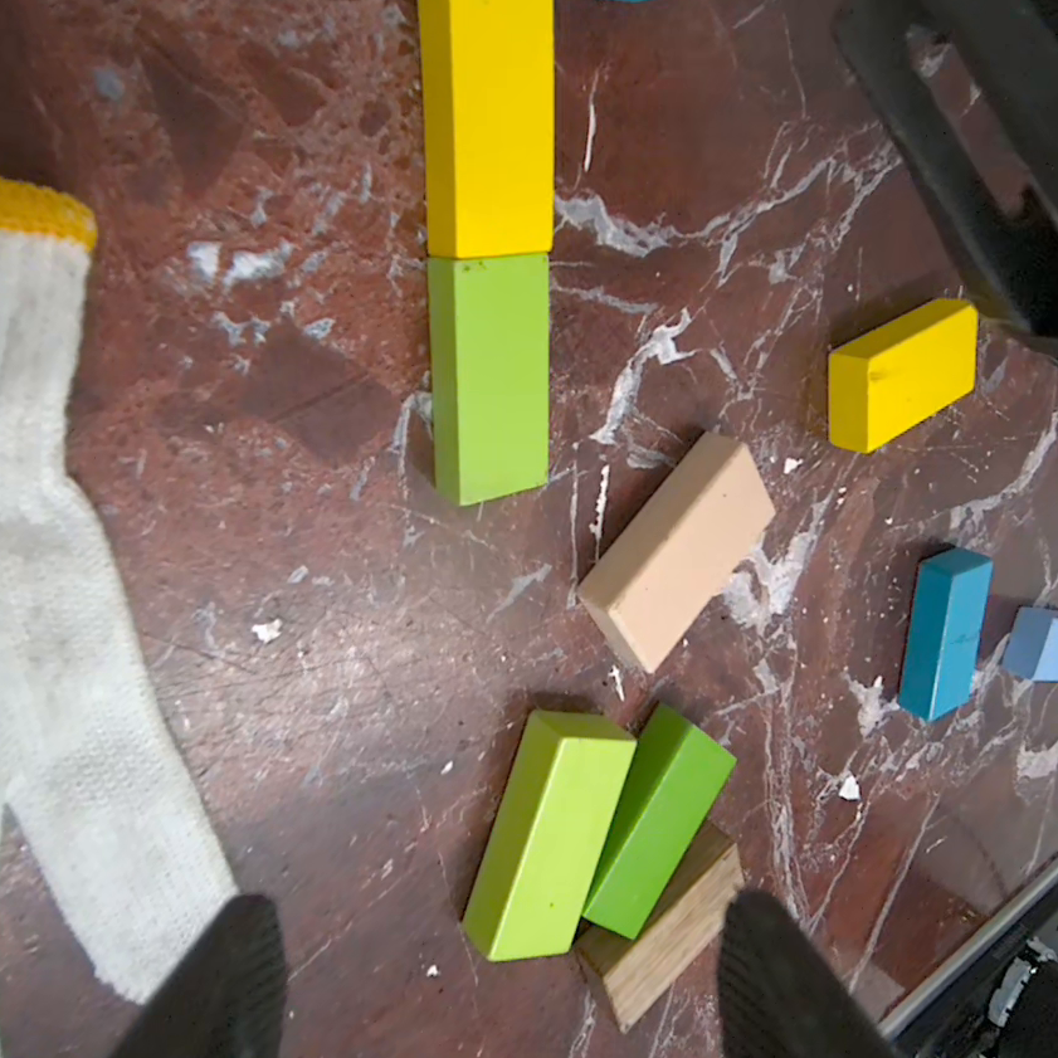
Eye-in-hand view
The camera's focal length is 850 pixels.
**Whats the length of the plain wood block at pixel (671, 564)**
About 62 millimeters, I think.

